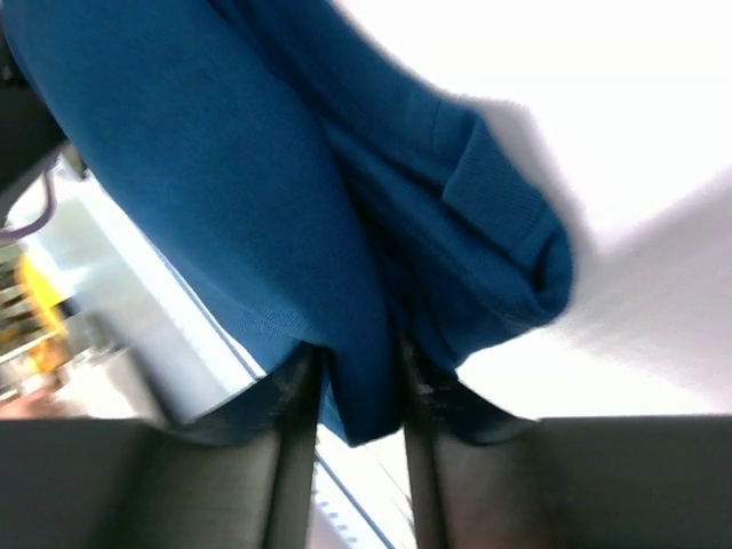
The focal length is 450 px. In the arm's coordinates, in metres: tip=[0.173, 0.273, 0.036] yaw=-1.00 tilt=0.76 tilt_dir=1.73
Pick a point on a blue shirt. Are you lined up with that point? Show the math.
Blue shirt: pixel (206, 172)
Going straight down, the gripper lands at: (412, 296)
Offset right in the picture ≈ -0.044 m
Offset up in the picture ≈ 0.052 m
Picture right, in the arm's axes = (cos(yaw), sin(yaw)) = (cos(-1.00), sin(-1.00)) = (0.540, -0.841)
Picture up, in the arm's axes = (-sin(yaw), cos(yaw)) = (0.841, 0.540)
Move = offset right × picture right + offset up × picture up = -0.044 × (0.540, -0.841) + 0.052 × (0.841, 0.540) = (0.020, 0.065) m
Goal = tip + move = (0.173, 0.273) + (0.020, 0.065) = (0.193, 0.338) m
Distance to move = √(0.020² + 0.065²) = 0.068 m
Lined up (within 0.02 m)? 0.068 ≥ 0.02, so no
